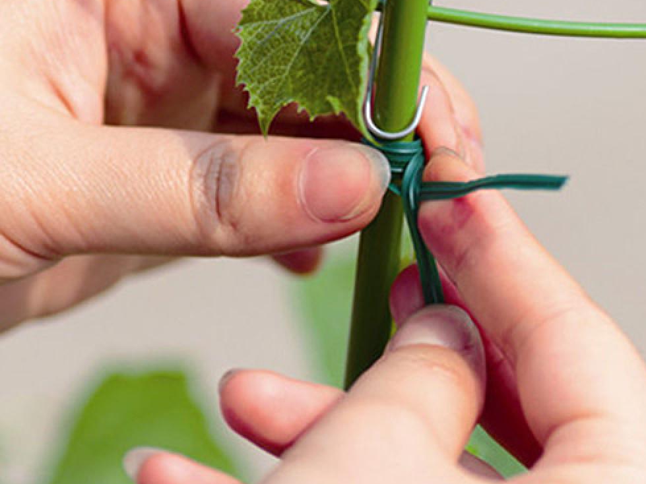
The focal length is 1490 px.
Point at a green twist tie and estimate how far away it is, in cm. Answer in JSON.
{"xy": [440, 190], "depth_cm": 28.4}
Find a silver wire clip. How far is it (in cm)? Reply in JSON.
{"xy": [379, 42], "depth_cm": 29.7}
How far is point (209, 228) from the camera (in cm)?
31.7
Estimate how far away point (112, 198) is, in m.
0.32
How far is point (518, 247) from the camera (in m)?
0.29
